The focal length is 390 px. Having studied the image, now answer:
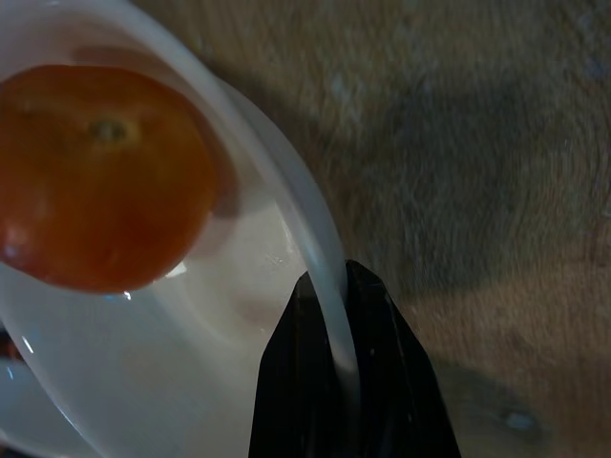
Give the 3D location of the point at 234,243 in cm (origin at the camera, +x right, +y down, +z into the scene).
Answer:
(-2.6, 0.5, 13.6)

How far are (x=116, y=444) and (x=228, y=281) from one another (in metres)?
0.071

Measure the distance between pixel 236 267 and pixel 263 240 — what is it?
0.018 meters

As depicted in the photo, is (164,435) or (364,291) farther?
(164,435)

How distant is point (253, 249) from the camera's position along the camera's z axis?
136 mm

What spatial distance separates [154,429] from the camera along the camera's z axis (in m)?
0.145

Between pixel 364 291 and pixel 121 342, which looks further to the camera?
pixel 121 342

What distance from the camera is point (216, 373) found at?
15.5 centimetres

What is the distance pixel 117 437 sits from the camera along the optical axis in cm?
14.1

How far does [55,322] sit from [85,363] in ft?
0.063

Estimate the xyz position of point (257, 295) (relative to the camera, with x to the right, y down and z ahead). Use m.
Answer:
(-0.019, 0.025, 0.144)

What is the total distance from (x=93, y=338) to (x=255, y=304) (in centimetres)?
6.9

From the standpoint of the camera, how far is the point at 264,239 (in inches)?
5.19

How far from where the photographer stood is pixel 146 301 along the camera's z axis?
161 mm

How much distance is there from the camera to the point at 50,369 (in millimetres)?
145

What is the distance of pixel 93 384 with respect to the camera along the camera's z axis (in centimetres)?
15.0
